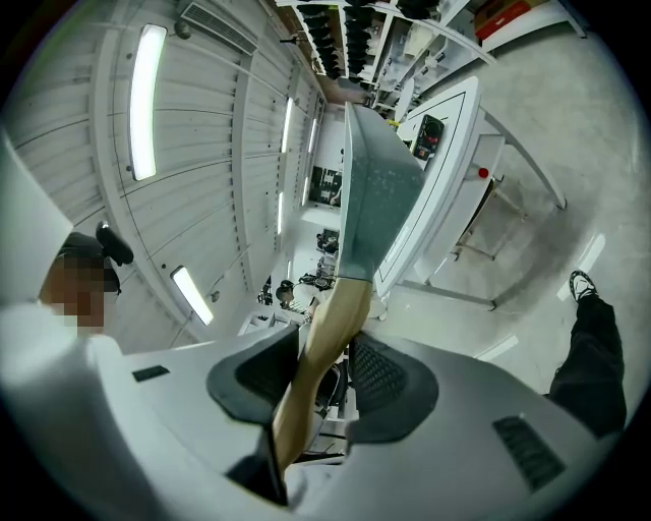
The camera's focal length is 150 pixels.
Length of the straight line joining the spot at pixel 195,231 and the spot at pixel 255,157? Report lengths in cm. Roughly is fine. approximately 203cm
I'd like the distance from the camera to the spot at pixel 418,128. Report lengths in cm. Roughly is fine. approximately 35cm
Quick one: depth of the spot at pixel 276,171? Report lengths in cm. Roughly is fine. approximately 397cm
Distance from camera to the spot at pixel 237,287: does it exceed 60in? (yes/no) yes
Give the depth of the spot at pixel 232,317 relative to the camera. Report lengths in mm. approximately 3516mm
